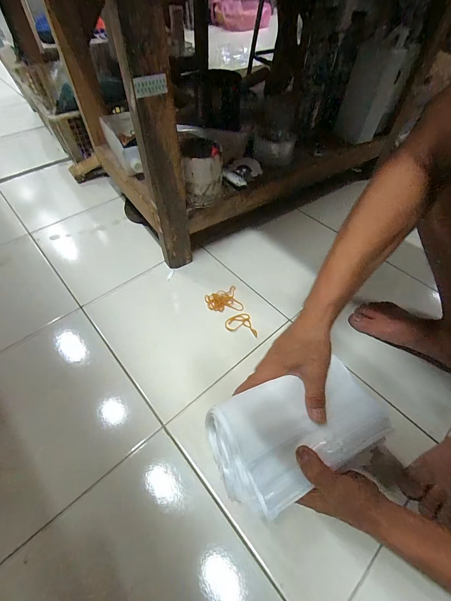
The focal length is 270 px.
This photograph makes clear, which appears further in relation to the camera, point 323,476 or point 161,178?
point 161,178

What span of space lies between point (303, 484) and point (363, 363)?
30.4 centimetres

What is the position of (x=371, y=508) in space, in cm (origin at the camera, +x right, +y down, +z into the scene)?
(14.9, 21.1, 27.9)

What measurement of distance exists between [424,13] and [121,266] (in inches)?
34.22

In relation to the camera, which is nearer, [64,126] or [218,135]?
[218,135]

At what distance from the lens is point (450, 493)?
36.2 centimetres

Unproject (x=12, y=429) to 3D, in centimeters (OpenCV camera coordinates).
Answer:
(-34.1, 20.7, 43.9)

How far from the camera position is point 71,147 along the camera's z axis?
2.726ft

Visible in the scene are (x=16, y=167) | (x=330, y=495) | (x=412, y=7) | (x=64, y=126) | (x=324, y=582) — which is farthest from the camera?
(x=16, y=167)

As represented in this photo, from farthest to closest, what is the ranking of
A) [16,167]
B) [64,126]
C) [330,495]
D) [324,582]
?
1. [16,167]
2. [64,126]
3. [324,582]
4. [330,495]

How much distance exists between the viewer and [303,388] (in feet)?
1.095

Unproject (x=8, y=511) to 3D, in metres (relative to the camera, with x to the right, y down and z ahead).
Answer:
(-0.294, 0.287, 0.372)

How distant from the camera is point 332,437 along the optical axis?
0.312 metres

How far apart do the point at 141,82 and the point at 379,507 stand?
55.9cm

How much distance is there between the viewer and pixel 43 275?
67.6 centimetres

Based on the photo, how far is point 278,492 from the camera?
0.288 m

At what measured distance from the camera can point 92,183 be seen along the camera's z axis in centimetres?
84.8

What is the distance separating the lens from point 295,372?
0.343m

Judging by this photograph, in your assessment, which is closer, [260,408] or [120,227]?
[260,408]

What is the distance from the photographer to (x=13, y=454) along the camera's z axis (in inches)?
16.50

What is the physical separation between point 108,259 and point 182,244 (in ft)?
0.895

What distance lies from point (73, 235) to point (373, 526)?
79.5 centimetres

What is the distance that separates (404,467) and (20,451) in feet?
1.890
